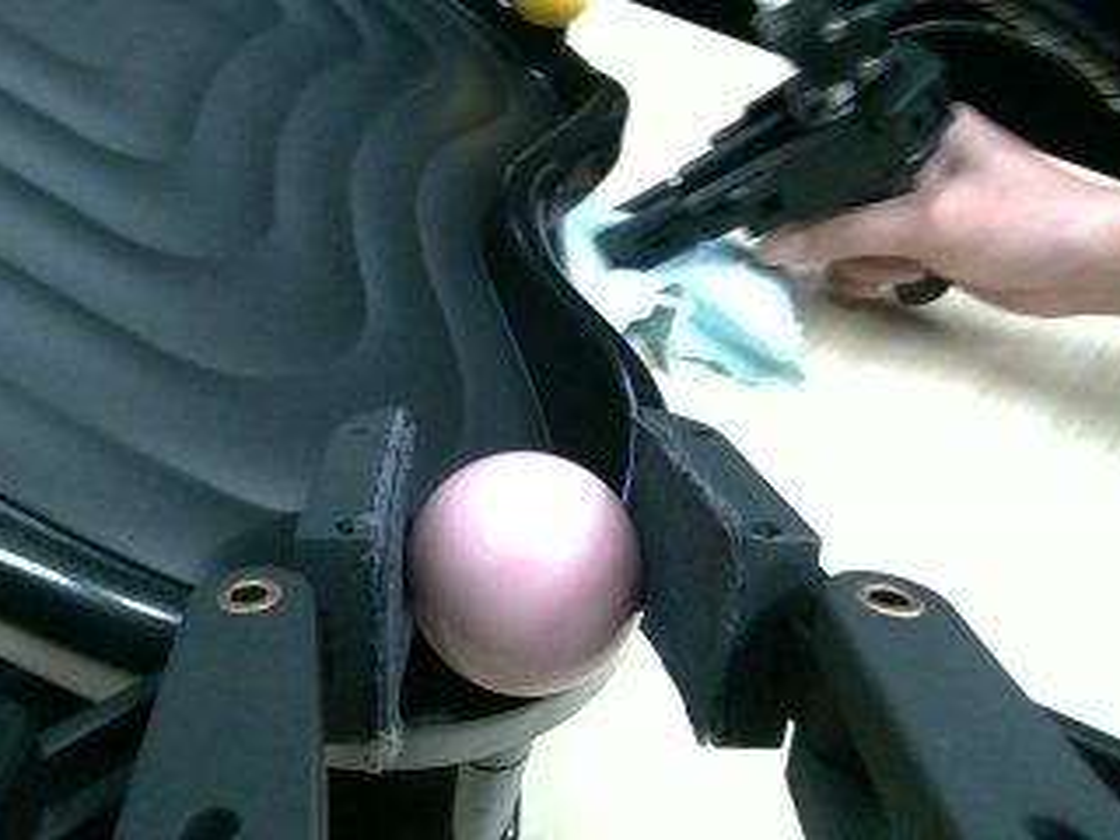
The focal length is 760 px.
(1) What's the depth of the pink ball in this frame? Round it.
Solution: I'd say 0.09 meters.
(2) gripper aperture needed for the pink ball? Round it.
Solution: It's about 0.03 meters across.
